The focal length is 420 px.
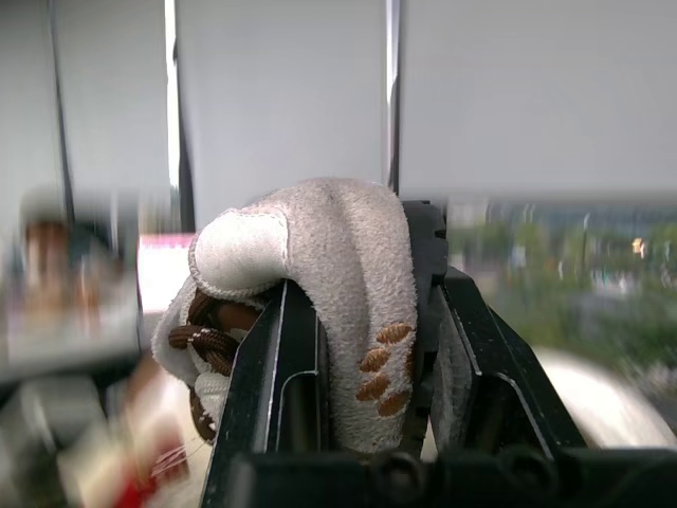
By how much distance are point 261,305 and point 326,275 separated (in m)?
0.024

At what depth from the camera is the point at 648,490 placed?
1.86 inches

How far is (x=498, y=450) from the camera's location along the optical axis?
0.063m

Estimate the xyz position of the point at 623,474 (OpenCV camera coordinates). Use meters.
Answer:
(0.034, 0.026, 0.048)

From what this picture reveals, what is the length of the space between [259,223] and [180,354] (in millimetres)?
45

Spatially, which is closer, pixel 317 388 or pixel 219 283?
pixel 317 388

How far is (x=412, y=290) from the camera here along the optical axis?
0.071m

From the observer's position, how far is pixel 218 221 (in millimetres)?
88

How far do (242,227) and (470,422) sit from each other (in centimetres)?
5.3

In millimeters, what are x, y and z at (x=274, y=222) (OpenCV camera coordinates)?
(-12, -6, 77)

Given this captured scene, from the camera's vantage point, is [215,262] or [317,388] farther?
[215,262]

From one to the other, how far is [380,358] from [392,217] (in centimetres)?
2.6

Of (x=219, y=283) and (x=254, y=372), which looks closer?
(x=254, y=372)

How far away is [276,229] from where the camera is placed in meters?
0.075

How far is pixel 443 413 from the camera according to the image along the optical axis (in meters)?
0.073

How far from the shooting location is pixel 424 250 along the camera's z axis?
0.078 meters

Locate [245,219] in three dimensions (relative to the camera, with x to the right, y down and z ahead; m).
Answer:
(-0.018, -0.007, 0.081)

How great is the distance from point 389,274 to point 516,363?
2.4 centimetres

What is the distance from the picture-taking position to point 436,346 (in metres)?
0.072

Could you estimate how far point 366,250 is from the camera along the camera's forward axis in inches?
2.88
